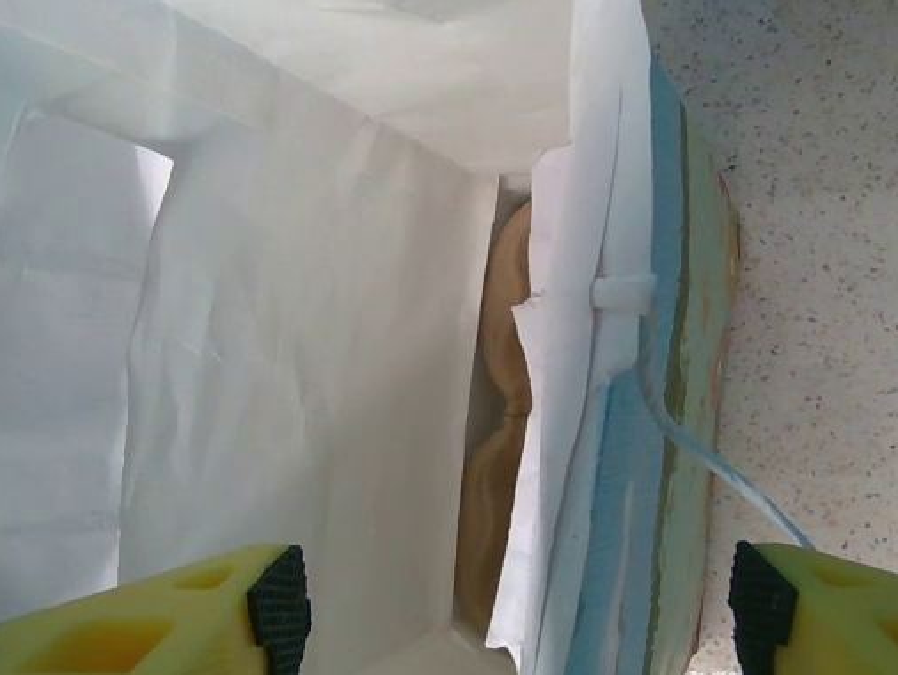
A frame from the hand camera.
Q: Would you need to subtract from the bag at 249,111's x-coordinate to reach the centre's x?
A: No.
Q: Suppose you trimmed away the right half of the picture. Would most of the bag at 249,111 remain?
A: Yes.
